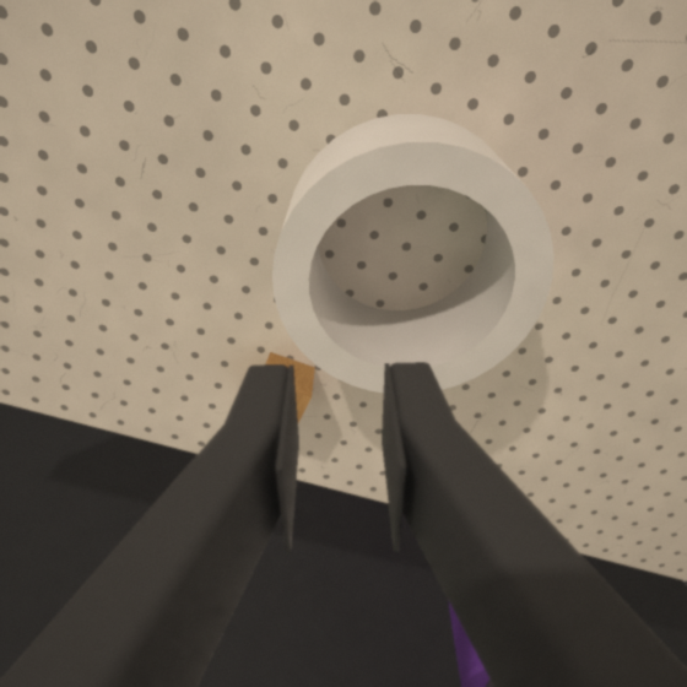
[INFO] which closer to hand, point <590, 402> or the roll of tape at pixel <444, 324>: the roll of tape
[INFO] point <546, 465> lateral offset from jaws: 12.6 cm to the right
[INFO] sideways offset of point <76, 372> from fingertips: 14.1 cm to the left
